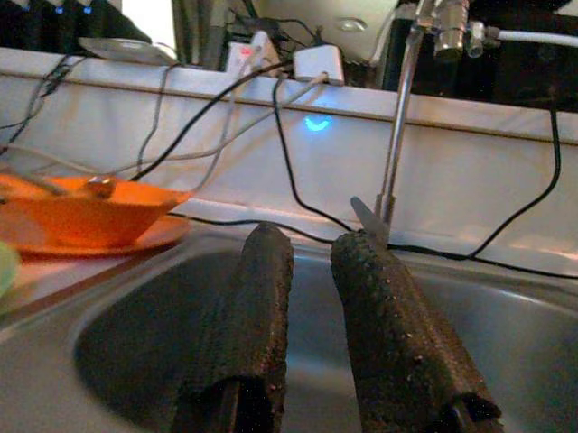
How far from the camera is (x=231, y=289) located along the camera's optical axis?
2.79 inches

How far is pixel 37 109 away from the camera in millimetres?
595

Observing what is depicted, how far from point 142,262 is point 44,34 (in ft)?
1.798

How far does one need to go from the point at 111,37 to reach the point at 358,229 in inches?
21.13

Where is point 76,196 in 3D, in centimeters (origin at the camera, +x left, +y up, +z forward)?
(18.4, 1.5, 31.2)

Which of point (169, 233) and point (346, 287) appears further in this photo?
point (169, 233)

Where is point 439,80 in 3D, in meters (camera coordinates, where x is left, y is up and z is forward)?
(-0.243, 0.214, 0.580)

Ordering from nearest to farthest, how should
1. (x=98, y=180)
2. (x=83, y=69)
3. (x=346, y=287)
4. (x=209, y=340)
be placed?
1. (x=209, y=340)
2. (x=346, y=287)
3. (x=98, y=180)
4. (x=83, y=69)

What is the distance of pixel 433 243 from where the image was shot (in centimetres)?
54.9

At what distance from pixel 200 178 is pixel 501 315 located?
0.460 metres

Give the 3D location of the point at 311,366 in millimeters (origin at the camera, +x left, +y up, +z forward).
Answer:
(-30, -203, 478)

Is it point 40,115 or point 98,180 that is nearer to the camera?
point 98,180

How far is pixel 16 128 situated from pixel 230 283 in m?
0.709

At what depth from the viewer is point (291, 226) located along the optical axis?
557 mm

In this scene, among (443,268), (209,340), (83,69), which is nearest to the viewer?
(209,340)

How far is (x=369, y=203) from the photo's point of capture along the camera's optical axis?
544 mm

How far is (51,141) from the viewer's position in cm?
59.8

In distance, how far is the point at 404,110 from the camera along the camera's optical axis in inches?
18.71

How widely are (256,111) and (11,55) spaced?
16.08 inches

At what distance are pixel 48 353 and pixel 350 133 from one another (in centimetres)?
45.3

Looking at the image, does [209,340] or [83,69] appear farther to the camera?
[83,69]

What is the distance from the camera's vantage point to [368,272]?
0.078m

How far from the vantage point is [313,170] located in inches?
21.67
